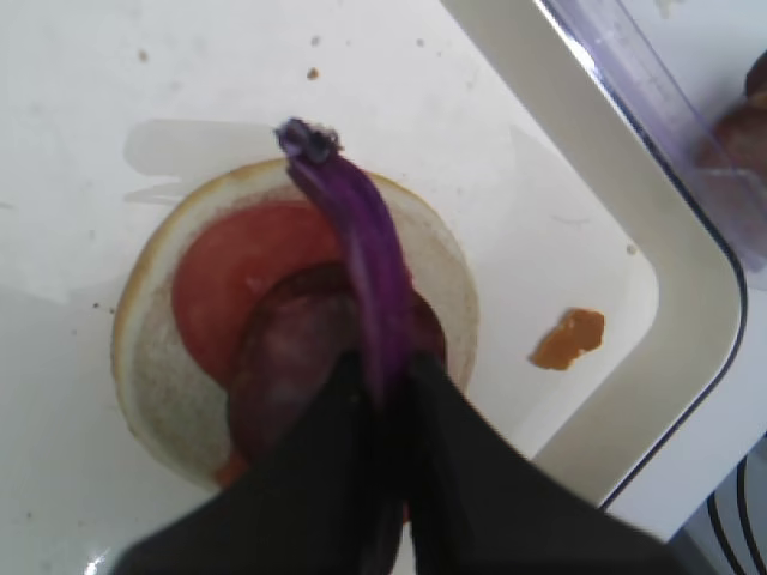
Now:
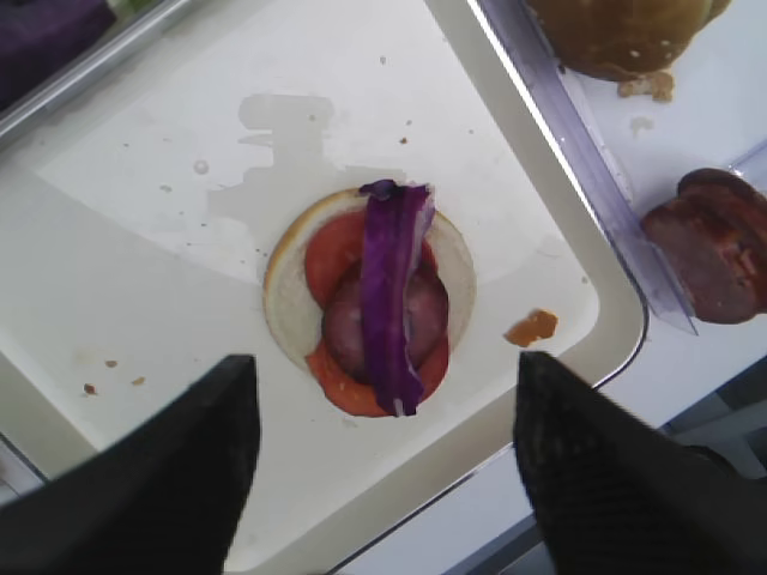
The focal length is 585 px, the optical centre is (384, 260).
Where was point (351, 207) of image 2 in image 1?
[241, 199]
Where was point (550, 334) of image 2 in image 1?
[598, 343]
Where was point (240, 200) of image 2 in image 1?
[40, 224]
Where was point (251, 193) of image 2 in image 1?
[57, 208]
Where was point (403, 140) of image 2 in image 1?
[311, 74]
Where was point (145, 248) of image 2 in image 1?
out of view
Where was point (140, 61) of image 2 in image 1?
out of view
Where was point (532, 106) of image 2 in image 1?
out of view
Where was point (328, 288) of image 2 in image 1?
[225, 347]
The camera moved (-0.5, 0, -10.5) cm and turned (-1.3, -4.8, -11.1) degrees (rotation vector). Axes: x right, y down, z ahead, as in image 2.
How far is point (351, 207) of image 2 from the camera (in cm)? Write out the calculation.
Match in image 1: (241, 199)
Lens distortion: small
Without the rotation = (241, 199) rotated by (1.3, 4.8, 11.1) degrees = (307, 165)
Shift in x = 307 - 351 = -44 px
Pixels from centre = 307 - 384 = -77 px
Depth = (focal length * move right - pixels from centre * move ahead) / shift = (585 * (-0.5) - (-77) * (-10.5)) / (-44) = (-292.5 - 808.5) / (-44) = -1101 / (-44) = 25.0 cm
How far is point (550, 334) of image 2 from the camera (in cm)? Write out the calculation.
Match in image 1: (598, 343)
Lens distortion: small
Without the rotation = (598, 343) rotated by (1.3, 4.8, 11.1) degrees = (635, 378)
Shift in x = 635 - 550 = 85 px
Pixels from centre = 635 - 384 = 251 px
Depth = (focal length * move right - pixels from centre * move ahead) / shift = (585 * (-0.5) - 251 * (-10.5)) / 85 = (-292.5 - (-2635.5)) / 85 = 2343 / 85 = 27.6 cm
